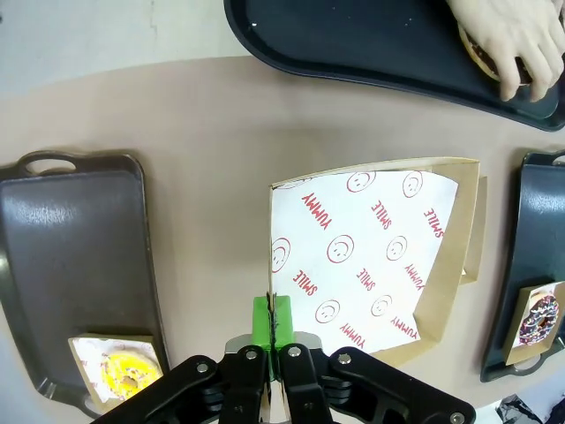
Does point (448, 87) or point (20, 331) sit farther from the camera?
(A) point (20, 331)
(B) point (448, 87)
(A) point (20, 331)
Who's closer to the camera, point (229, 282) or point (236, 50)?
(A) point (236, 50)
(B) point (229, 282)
(A) point (236, 50)
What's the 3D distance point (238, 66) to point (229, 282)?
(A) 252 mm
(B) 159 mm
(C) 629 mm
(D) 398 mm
(A) 252 mm
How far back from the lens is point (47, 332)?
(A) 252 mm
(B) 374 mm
(B) 374 mm
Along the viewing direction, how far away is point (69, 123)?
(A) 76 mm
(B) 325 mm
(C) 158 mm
(B) 325 mm
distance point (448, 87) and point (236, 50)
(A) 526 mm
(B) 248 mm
(B) 248 mm
